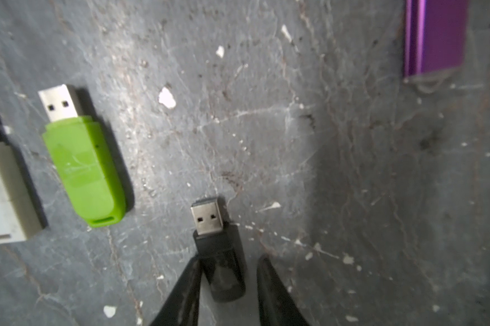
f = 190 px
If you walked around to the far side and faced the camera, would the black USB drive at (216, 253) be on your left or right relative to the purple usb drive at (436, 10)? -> right
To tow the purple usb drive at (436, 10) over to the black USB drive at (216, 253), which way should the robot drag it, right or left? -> left
